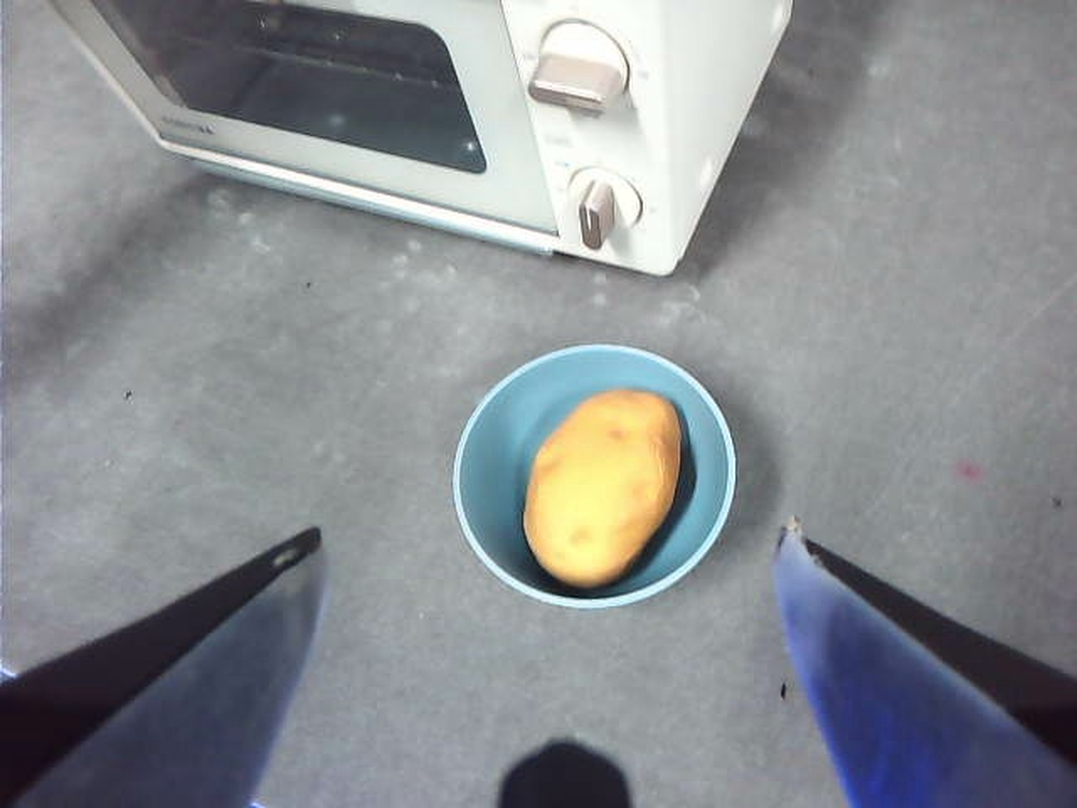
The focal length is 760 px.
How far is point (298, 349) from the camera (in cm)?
44.6
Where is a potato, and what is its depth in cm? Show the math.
Location: (608, 467)
Edge pixels: (579, 587), (623, 389)
Apparent span = sqrt((623 - 579)**2 + (587 - 389)**2) = 203 px
Real span ~ 9.0 cm
Distance = focal length * real span / apparent span = 760 * 9.0 / 203 = 33.7 cm
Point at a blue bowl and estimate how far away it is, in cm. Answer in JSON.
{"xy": [525, 408], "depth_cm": 36.3}
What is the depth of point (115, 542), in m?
0.404
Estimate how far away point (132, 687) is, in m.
0.079
